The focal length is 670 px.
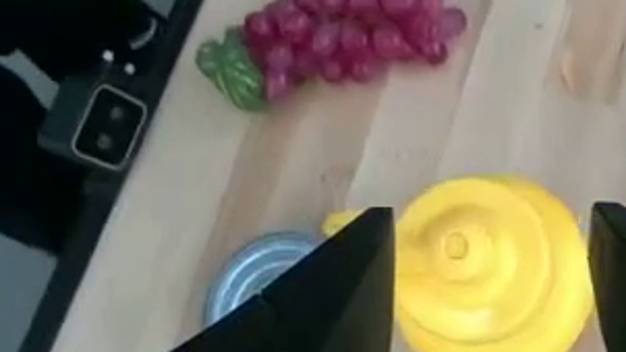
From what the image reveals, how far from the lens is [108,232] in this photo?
438 mm

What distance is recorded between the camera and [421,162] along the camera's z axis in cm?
38.0

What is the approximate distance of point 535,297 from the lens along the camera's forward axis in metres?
0.18

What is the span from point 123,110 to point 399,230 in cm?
27.4

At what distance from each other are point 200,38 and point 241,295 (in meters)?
0.18

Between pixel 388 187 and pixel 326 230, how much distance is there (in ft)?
0.14

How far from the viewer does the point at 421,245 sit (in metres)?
0.18

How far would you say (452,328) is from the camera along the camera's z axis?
18.3 centimetres

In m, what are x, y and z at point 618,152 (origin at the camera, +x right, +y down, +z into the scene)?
(0.165, -0.012, 0.343)

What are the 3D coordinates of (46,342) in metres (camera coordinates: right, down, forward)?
(-0.150, 0.096, 0.434)

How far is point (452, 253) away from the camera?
0.18 meters

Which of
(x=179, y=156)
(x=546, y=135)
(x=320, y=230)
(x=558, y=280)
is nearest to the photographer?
(x=558, y=280)

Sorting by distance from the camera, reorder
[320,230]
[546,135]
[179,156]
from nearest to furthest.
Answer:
1. [546,135]
2. [320,230]
3. [179,156]

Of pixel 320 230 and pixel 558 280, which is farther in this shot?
pixel 320 230

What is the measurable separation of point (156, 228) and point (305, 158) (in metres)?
0.10

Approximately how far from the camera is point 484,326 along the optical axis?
18.1 centimetres

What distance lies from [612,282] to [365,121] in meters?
0.31

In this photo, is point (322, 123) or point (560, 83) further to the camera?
point (322, 123)

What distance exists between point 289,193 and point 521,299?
23.8 cm

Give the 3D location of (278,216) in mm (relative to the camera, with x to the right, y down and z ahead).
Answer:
(-17, 23, 403)

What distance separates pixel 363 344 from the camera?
8.1 centimetres

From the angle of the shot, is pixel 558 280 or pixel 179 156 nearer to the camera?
pixel 558 280

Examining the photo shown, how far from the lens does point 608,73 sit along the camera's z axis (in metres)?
0.35
